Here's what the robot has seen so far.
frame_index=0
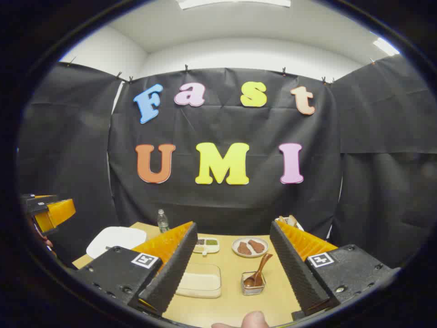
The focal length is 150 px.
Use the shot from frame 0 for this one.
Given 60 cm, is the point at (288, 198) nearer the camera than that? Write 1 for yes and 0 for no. 0
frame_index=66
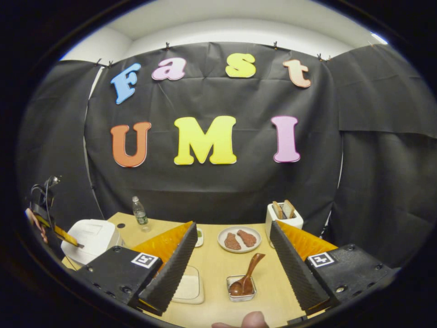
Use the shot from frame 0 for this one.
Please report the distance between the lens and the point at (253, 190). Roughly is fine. Around 92 cm.
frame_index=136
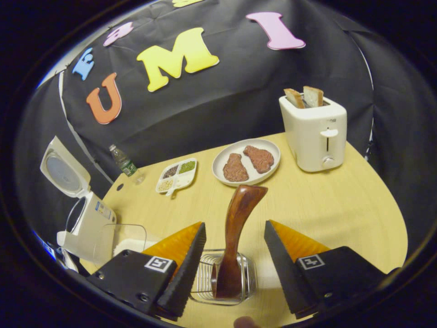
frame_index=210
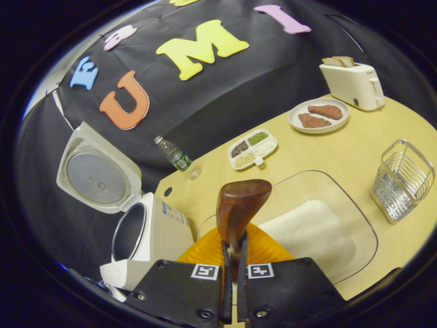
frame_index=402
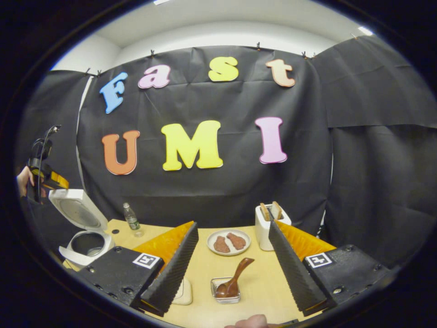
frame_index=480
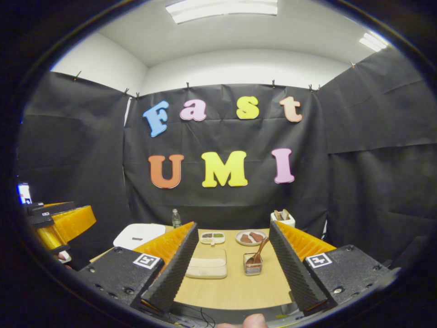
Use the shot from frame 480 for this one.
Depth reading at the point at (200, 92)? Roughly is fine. The point at (200, 92) sits about 125 cm away.
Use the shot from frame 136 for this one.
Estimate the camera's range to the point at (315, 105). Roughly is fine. I'd say 26 cm.
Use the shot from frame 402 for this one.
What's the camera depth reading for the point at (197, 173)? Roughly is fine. Roughly 83 cm.
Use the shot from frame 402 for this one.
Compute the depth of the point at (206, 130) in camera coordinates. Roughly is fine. 83 cm from the camera.
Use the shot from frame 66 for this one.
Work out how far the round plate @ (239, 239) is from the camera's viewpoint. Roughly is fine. The camera is 59 cm from the round plate @ (239, 239).
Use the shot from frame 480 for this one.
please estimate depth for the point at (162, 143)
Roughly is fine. Approximately 119 cm.
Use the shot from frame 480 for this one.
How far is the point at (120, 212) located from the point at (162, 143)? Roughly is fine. About 77 cm, straight-line.
